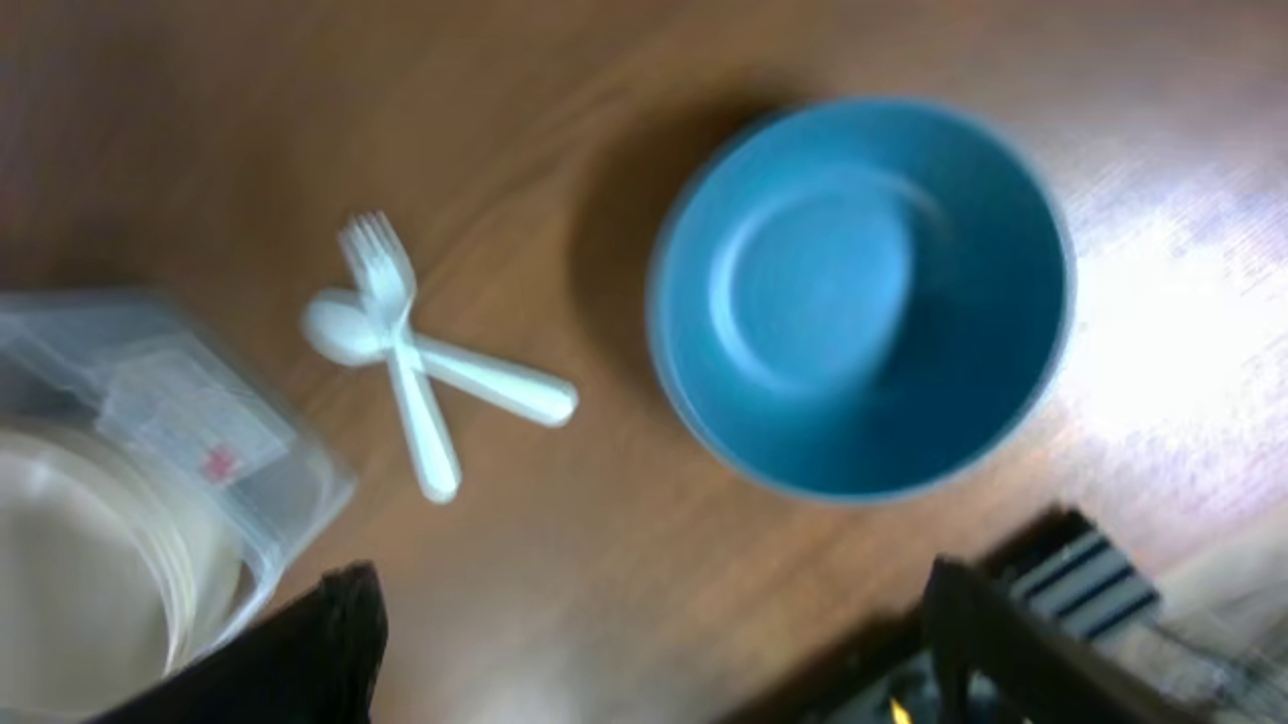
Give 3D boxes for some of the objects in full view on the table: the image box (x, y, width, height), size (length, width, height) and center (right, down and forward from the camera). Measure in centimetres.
1. blue bowl: [648, 99, 425, 404], [17.2, 17.0, 5.6], [9.3, -2.8, 30.6] cm

